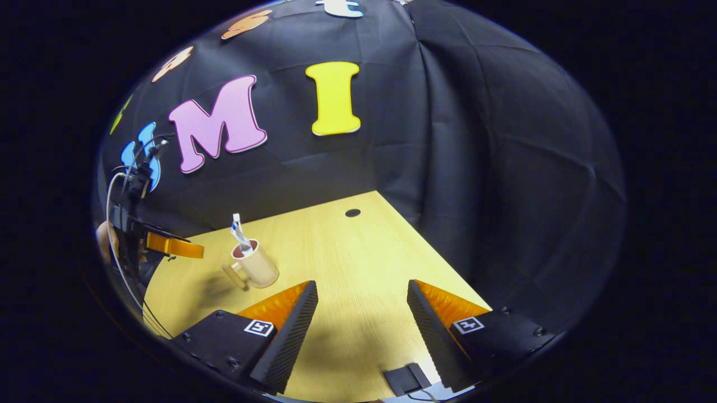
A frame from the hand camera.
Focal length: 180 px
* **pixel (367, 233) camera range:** 50.8 centimetres
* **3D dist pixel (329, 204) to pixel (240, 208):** 38.0 centimetres
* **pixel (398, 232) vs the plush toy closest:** not in frame
